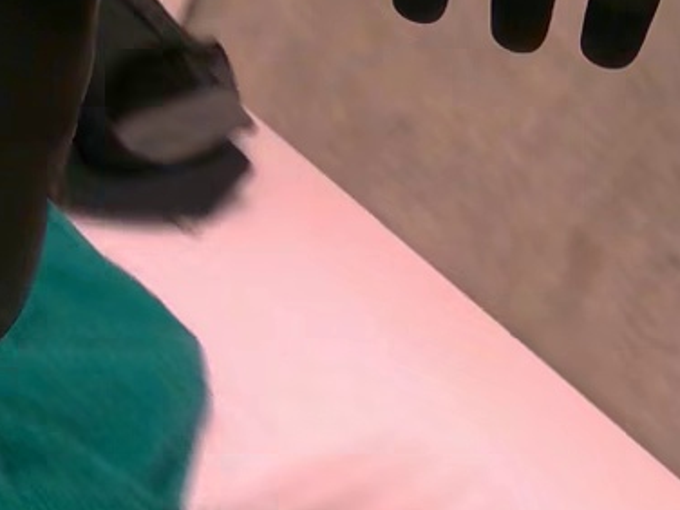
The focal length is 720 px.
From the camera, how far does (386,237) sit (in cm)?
76.5

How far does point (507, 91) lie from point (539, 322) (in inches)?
9.06

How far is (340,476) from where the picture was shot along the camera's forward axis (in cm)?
38.4

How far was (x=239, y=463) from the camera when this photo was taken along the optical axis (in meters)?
0.357

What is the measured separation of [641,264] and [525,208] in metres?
0.124

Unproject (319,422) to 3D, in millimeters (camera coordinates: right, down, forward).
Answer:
(-12, 99, 417)

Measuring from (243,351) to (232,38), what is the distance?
0.581 m

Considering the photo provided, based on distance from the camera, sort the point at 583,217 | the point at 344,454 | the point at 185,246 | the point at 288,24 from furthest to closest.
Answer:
the point at 288,24, the point at 583,217, the point at 185,246, the point at 344,454

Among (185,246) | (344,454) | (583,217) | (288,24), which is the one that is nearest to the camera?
(344,454)

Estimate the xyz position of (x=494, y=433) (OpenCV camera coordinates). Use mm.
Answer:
(114, 131, 510)

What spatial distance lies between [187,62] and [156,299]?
0.208 meters

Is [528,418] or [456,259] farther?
[456,259]

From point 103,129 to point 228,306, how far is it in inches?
5.41

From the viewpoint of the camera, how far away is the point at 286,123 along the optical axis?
2.857ft

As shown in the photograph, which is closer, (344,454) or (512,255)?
(344,454)

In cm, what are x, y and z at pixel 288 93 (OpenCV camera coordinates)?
(-6.0, -19.1, 86.8)

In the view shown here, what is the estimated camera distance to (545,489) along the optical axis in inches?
18.78

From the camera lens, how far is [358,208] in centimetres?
79.6

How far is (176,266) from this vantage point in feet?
1.605

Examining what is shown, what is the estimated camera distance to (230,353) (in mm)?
435

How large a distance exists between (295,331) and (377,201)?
334 mm

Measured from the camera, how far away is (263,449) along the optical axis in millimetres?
374
